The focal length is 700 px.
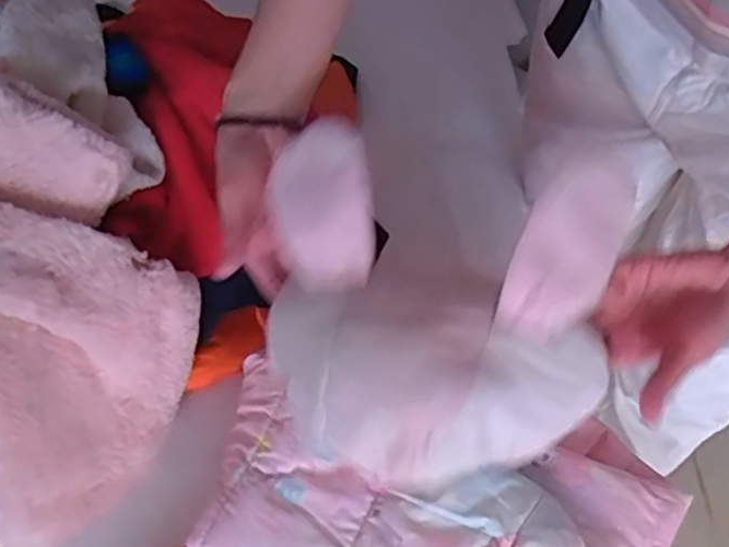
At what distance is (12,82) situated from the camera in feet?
1.801

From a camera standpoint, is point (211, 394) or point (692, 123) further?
point (211, 394)

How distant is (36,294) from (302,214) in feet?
0.742

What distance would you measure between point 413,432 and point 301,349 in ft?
0.285

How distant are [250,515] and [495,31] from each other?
0.858 m

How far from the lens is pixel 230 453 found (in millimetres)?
555

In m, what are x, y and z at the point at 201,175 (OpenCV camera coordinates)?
(-0.149, -0.090, 0.645)

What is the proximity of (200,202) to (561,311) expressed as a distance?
35.3 centimetres

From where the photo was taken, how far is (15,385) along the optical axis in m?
0.529

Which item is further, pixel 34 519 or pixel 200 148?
pixel 200 148

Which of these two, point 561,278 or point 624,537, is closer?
point 561,278

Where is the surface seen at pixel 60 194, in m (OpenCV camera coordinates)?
(-0.241, -0.063, 0.560)

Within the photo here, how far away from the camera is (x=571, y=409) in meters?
0.462

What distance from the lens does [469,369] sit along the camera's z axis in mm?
399

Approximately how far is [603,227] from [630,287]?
0.072 m

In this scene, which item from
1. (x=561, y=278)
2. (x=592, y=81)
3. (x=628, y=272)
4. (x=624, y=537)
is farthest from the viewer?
(x=592, y=81)

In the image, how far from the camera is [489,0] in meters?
1.095

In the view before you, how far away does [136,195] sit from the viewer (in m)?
0.625

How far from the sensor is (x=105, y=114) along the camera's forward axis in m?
0.620

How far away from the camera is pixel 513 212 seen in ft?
2.442

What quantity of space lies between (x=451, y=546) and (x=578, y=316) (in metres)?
0.194

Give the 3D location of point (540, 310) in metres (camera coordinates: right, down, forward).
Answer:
(0.105, 0.022, 0.416)

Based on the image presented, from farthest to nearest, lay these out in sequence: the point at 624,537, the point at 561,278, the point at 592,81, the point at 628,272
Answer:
the point at 592,81, the point at 624,537, the point at 628,272, the point at 561,278
